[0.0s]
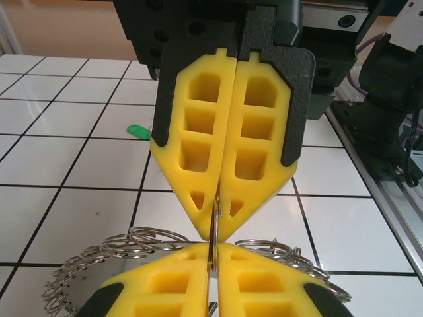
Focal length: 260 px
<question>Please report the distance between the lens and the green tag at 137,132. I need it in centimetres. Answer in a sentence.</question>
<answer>From the lens, the green tag at 137,132 is about 41.0 cm away.</answer>
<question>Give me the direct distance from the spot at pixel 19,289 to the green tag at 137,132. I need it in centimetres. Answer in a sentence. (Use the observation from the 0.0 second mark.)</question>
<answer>From the spot at pixel 19,289 to the green tag at 137,132 it is 24.5 cm.</answer>
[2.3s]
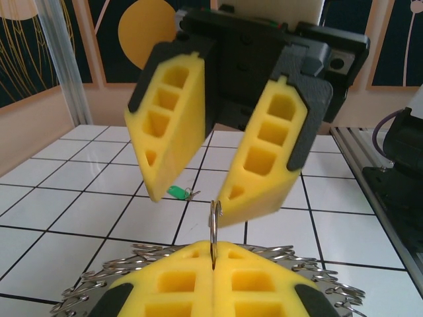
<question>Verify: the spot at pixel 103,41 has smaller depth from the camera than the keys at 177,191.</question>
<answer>no</answer>
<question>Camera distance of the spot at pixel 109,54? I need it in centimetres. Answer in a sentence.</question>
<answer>Relative to the camera, the spot at pixel 109,54 sits at a depth of 70.5 cm.</answer>
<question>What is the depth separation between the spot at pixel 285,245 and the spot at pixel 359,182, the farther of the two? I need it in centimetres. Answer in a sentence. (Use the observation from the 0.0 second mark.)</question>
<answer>Depth-wise, the spot at pixel 359,182 exceeds the spot at pixel 285,245 by 7.5 cm.</answer>
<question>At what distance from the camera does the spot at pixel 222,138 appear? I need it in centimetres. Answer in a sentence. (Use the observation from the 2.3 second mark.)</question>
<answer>Looking through the camera, the spot at pixel 222,138 is about 65.5 cm away.</answer>
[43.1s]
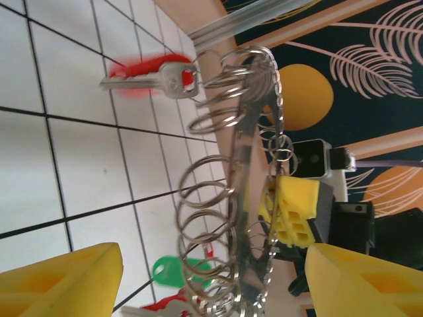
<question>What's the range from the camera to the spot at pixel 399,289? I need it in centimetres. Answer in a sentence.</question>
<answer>The distance between the lens and the spot at pixel 399,289 is 6.7 cm.</answer>
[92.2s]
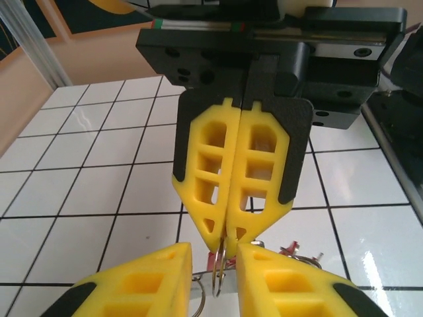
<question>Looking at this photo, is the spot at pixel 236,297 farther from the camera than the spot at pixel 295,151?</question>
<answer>yes</answer>
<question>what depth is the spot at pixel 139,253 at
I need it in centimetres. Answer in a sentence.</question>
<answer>From the look of it, the spot at pixel 139,253 is 34.1 cm from the camera.</answer>
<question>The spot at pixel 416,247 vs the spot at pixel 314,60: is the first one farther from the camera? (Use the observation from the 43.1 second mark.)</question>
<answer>no</answer>
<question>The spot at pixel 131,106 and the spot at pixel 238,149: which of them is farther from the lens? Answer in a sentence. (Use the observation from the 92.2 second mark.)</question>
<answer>Checking the spot at pixel 131,106 against the spot at pixel 238,149, the farther from the camera turns out to be the spot at pixel 131,106.</answer>
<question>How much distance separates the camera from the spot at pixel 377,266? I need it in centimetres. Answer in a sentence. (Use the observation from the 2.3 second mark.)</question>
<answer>The estimated depth of the spot at pixel 377,266 from the camera is 32.4 cm.</answer>
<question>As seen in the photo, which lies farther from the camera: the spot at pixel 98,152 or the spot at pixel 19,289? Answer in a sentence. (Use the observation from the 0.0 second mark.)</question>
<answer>Between the spot at pixel 98,152 and the spot at pixel 19,289, the one lying at greater depth is the spot at pixel 98,152.</answer>
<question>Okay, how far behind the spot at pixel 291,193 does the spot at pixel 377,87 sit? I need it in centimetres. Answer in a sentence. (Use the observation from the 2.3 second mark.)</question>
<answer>The extra depth of the spot at pixel 377,87 over the spot at pixel 291,193 is 17.3 cm.</answer>
